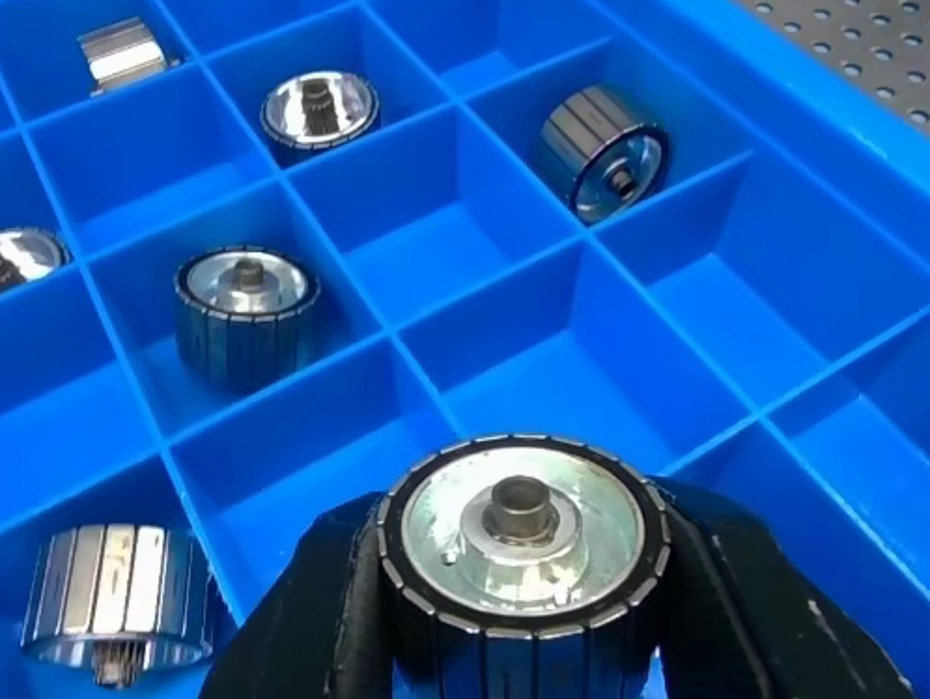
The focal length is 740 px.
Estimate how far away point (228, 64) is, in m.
0.206
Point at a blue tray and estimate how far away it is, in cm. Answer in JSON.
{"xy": [800, 335], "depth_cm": 18.9}
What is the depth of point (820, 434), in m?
0.175
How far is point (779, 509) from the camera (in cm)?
14.8
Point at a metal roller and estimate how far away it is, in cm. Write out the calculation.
Location: (521, 542)
Opposite edges: (395, 609), (663, 568)
Span in pixels = √((663 - 395)² + (609 - 568)²) = 271 px
Actual span ≈ 3.2 cm
Distance = focal length × actual span / span in pixels = 740 × 3.2 / 271 = 8.7 cm
